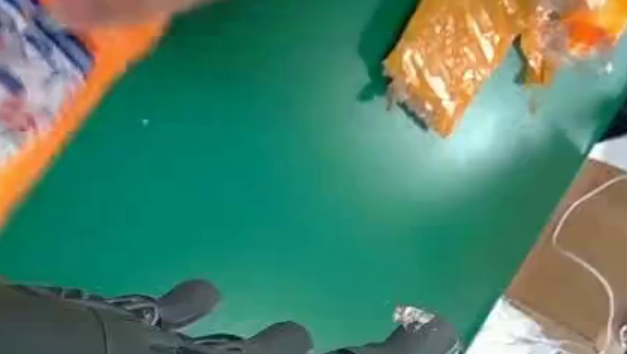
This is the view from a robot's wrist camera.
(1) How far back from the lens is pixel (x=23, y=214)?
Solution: 289 millimeters
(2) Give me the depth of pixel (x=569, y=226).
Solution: 812 millimeters
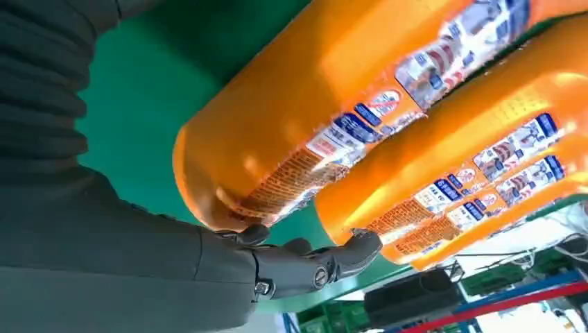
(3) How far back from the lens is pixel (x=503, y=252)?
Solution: 803 millimeters
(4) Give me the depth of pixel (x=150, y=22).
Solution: 134 millimeters
